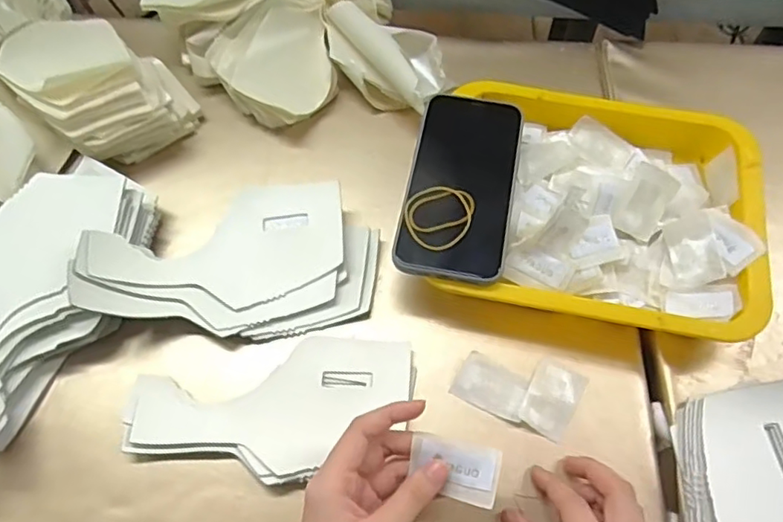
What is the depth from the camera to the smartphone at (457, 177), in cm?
44.7
